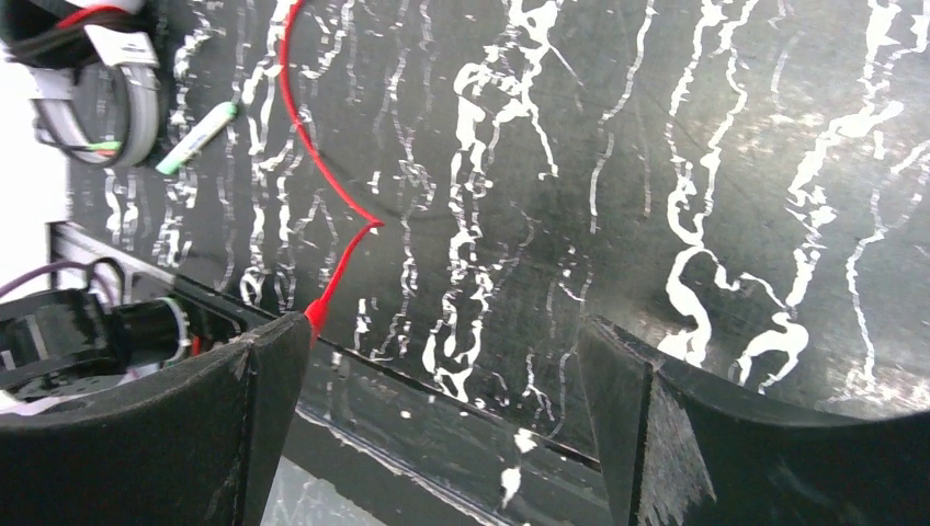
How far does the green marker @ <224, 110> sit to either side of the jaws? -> left 0.198 metres
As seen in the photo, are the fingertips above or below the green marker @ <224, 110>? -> below
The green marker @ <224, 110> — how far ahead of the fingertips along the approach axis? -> 0.289 metres
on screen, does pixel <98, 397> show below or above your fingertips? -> below
